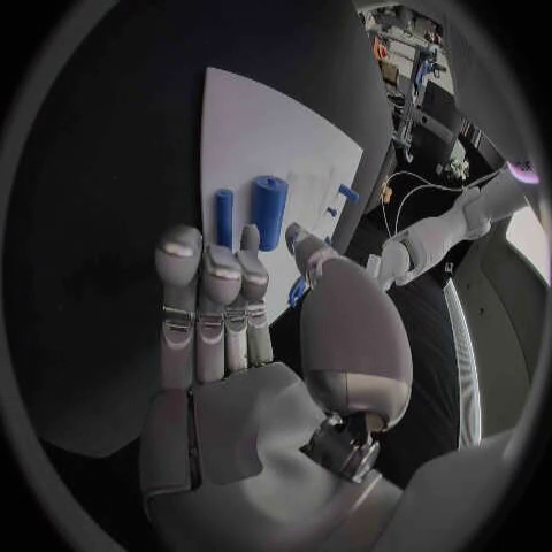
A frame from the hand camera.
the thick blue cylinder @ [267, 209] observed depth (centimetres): 13.9
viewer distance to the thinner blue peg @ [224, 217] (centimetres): 11.8
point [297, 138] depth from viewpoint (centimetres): 14.6
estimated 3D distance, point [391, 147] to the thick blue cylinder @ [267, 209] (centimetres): 153.4
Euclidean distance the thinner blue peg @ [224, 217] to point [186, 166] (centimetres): 4.4
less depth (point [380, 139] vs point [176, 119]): point [176, 119]
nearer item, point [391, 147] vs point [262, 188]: point [262, 188]
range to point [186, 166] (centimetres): 9.2
